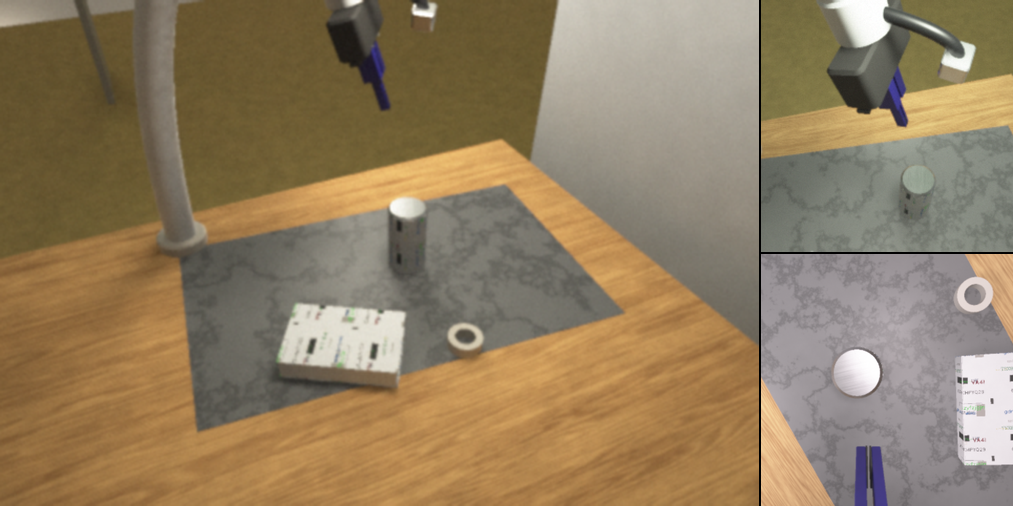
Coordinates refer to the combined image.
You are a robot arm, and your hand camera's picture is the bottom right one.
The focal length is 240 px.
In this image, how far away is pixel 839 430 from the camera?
1.417 ft

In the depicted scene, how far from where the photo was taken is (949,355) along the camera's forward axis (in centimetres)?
42.4

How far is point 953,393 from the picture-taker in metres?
0.430

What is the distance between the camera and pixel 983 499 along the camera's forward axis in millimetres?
447

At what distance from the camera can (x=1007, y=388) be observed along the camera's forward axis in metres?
0.397

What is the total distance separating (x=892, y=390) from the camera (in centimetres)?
42.7

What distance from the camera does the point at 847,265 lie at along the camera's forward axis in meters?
0.407

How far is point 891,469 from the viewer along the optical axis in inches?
17.31
